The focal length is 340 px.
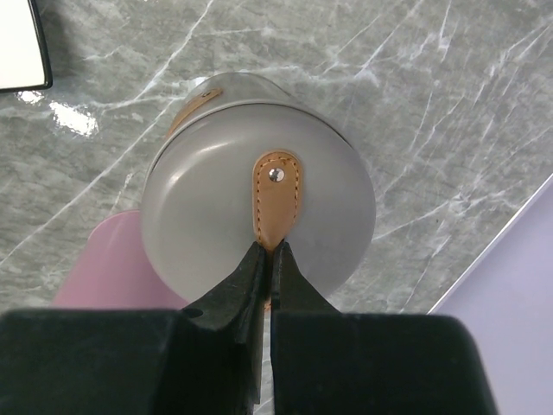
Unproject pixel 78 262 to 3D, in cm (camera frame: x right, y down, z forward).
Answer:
(-15.6, 4.3, 25.7)

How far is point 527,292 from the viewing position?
390mm

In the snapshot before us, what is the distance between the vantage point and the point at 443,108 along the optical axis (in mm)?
312

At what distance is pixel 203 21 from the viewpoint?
0.247 meters

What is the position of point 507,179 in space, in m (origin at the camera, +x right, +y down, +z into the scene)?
(0.242, -0.028, 0.362)

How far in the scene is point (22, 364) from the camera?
0.101ft

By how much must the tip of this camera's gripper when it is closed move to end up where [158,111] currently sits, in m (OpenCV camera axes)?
(-0.094, -0.093, 0.120)

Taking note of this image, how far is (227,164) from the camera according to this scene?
0.128 m

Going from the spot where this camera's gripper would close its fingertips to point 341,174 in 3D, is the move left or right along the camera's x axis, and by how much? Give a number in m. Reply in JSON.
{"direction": "right", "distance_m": 0.029}

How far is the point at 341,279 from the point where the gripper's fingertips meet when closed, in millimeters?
39

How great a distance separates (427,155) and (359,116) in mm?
85

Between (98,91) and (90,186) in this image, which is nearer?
(98,91)

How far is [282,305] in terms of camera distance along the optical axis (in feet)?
0.259

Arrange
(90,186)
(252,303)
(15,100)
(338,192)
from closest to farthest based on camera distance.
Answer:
1. (252,303)
2. (338,192)
3. (15,100)
4. (90,186)

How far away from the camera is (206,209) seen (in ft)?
0.445

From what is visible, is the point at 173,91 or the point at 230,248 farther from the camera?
the point at 173,91

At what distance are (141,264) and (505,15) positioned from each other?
35.5 cm

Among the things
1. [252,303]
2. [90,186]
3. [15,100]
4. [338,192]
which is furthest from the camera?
[90,186]

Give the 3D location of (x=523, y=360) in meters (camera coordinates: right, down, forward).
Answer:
(0.262, 0.168, 0.367)

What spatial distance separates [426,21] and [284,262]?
0.855 feet

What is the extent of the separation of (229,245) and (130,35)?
192 millimetres

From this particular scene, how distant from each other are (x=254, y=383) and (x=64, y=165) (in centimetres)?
27.5

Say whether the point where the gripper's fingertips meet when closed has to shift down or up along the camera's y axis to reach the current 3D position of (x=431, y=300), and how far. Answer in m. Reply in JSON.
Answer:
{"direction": "down", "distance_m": 0.101}

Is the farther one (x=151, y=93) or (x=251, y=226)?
(x=151, y=93)

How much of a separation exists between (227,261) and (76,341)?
11.6cm

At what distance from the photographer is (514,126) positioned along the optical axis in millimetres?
334

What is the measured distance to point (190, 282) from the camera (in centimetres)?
15.1
